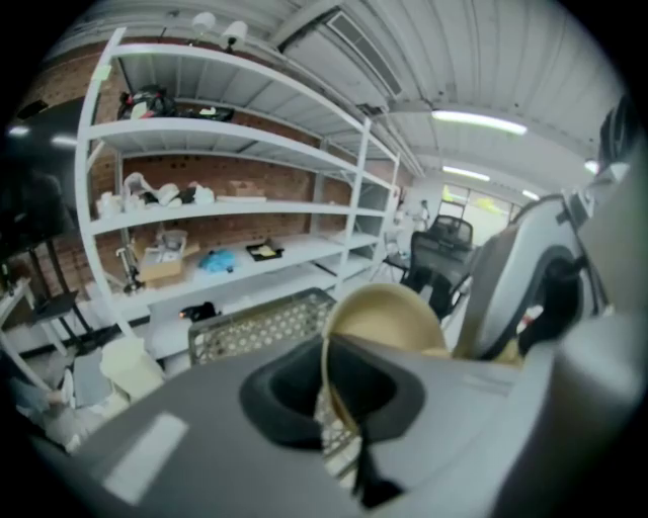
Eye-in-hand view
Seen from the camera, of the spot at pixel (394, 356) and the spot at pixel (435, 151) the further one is the spot at pixel (435, 151).
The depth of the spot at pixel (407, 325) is 130 mm.
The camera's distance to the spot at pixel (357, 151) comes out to 1826 mm.
